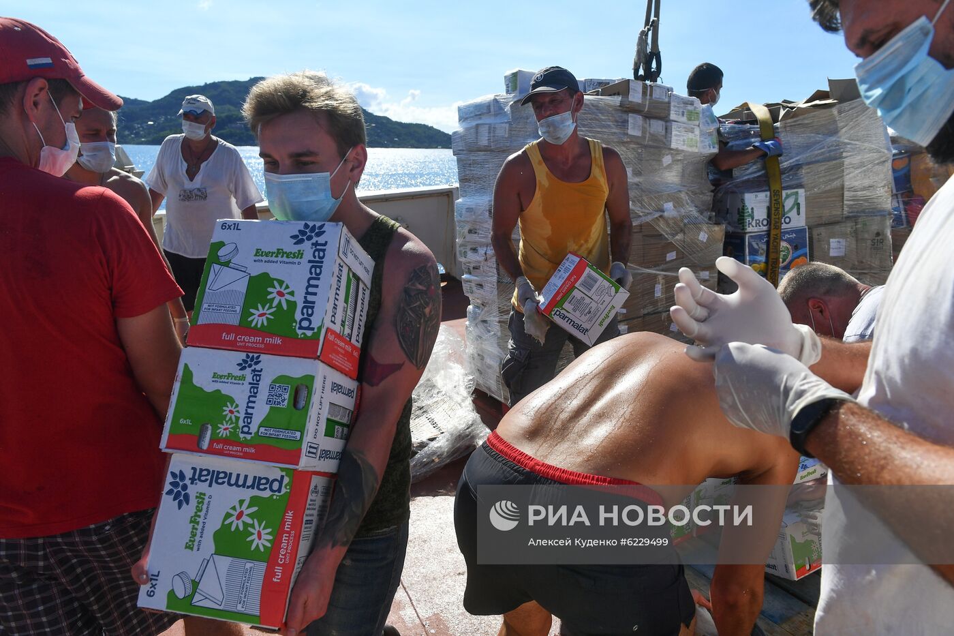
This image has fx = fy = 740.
The stack of boxes at <257, 418> sits 87.7 cm from the camera.
From the lens, the parmalat milk box at <233, 538> is about 87.6 cm away.
Between the stack of boxes at <257, 418> and the white surgical glove at <739, 315>, the distance is 59.7 cm.
